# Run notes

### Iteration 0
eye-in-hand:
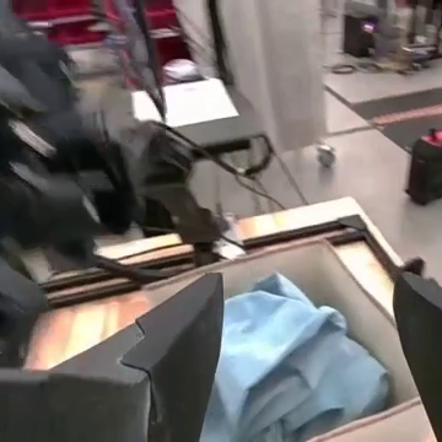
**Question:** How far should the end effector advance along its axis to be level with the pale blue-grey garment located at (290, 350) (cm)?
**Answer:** 26.4


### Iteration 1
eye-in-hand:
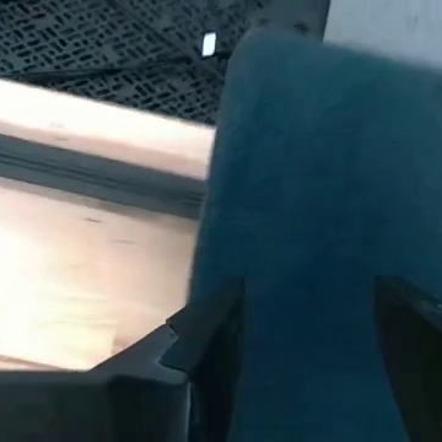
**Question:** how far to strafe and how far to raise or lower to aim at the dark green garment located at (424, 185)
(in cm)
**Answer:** right: 4.5, up: 1.8


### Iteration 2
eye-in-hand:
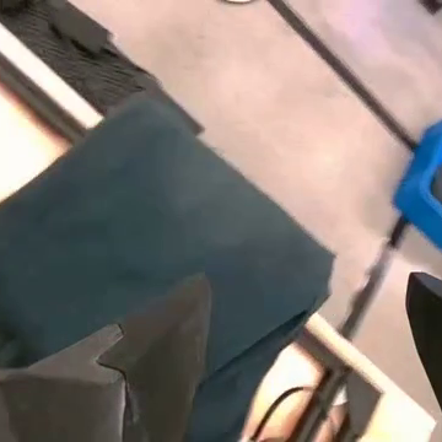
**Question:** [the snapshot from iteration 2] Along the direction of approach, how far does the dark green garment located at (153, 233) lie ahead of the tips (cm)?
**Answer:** 25.0

